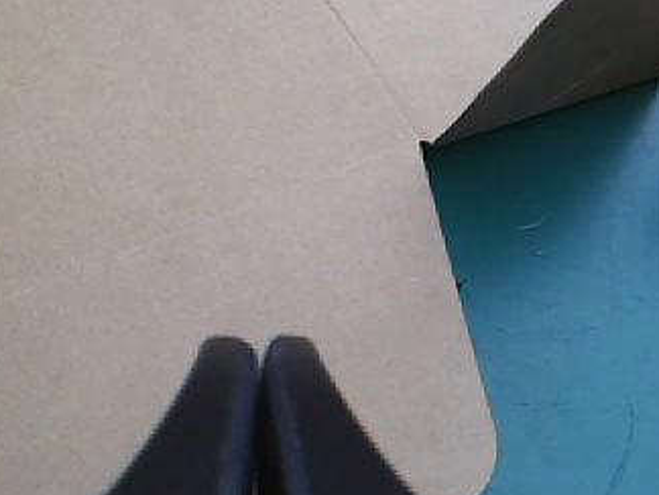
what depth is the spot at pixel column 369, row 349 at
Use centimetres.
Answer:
28.3 centimetres
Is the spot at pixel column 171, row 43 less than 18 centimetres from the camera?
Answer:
No
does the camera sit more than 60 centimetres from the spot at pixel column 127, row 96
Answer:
No
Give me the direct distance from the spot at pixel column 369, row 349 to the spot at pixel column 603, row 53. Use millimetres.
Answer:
110 millimetres
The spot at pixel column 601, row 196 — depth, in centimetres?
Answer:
31.9 centimetres
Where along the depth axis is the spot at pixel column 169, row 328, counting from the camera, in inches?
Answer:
11.0 inches
